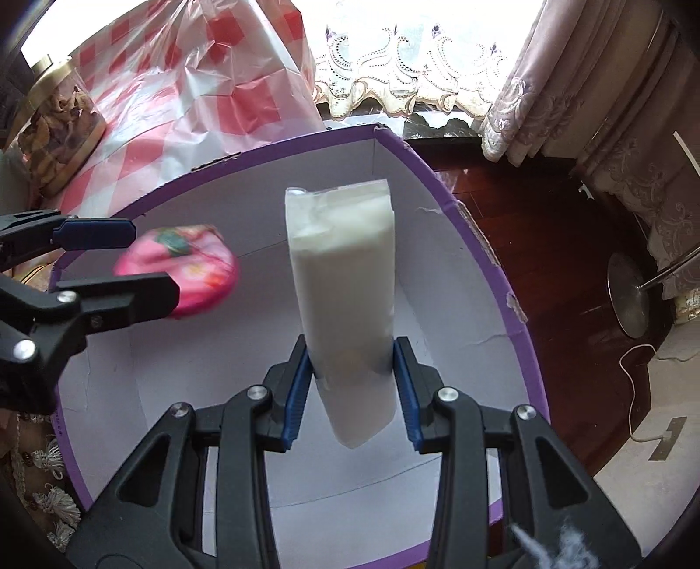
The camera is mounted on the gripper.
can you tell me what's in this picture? black grippers hold a couple of items over an open box, with a checked cloth, curtains and a dark reddish floor around it.
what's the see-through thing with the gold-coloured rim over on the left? a jar with brownish dried-looking pieces inside
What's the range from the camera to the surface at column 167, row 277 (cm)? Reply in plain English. Around 8.4 centimeters.
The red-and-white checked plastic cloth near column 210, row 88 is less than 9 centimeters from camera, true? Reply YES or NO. NO
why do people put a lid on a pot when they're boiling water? a lid keeps the heat in so the water boils faster.
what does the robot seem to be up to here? it seems to be moving items into or out of an open box with its grippers.
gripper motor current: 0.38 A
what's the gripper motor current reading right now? the gripper motor current is 0.38 A.
